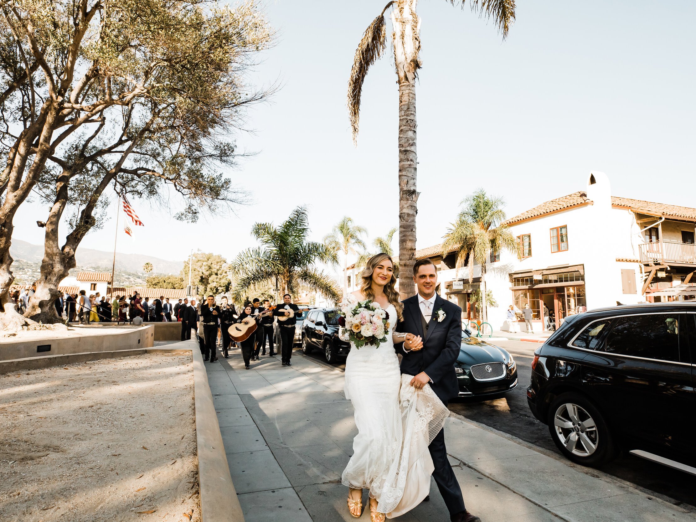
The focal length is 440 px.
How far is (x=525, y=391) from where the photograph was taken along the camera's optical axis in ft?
28.0

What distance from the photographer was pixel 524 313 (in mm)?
26791

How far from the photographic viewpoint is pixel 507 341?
21362 millimetres

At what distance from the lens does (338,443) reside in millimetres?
5121

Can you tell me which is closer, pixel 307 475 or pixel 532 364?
pixel 307 475

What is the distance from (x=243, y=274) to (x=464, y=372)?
1422 centimetres

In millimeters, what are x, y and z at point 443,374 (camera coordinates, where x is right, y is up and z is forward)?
(729, -867, 3315)

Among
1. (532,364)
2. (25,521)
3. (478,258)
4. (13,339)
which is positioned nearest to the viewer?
(25,521)

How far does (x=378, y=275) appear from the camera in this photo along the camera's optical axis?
11.9ft

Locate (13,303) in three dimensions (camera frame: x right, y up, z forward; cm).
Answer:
(-948, -120, 1259)

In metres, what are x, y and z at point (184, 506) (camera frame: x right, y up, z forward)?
(-1.07, -1.61, 2.89)

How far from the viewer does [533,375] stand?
5186mm

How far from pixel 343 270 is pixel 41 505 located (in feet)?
127

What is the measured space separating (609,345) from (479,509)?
221cm

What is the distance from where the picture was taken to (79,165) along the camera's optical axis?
14.8 metres

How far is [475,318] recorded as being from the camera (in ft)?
109

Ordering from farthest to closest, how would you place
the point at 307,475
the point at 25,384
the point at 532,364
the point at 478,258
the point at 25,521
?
the point at 478,258, the point at 25,384, the point at 532,364, the point at 307,475, the point at 25,521

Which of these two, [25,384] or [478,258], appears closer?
[25,384]

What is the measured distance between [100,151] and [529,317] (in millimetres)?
23844

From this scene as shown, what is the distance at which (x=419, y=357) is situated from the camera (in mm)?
3421

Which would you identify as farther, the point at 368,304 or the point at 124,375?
the point at 124,375

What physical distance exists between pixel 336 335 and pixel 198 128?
27.9 feet

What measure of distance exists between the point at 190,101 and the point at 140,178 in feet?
22.2
